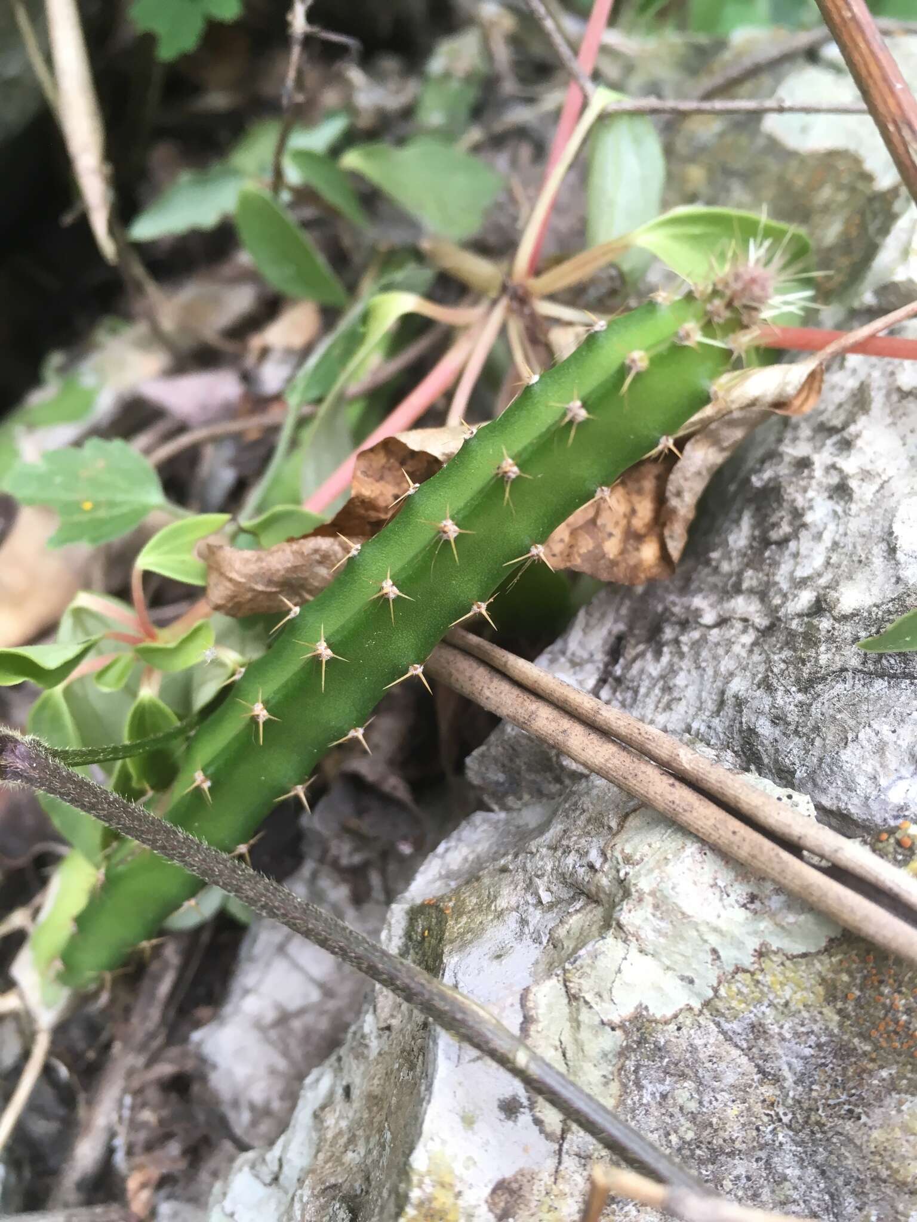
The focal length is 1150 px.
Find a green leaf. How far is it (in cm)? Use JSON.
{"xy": [714, 238], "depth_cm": 20.1}
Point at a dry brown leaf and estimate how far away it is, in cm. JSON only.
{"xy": [325, 542], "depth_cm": 18.3}
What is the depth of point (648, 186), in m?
0.218
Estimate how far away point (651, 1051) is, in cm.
15.5
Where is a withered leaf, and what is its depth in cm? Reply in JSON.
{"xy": [270, 573], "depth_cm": 18.5}
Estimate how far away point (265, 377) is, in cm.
27.7
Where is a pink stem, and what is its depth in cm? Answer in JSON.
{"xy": [400, 417], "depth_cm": 20.7}
